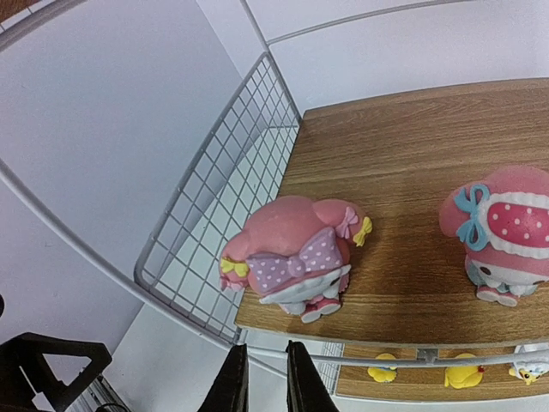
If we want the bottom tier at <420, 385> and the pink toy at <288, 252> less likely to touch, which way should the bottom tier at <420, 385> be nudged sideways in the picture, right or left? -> right
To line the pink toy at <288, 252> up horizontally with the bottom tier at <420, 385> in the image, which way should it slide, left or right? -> right
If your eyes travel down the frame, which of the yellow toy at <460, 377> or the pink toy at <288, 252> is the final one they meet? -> the yellow toy
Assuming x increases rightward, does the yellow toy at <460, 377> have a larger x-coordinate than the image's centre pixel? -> yes
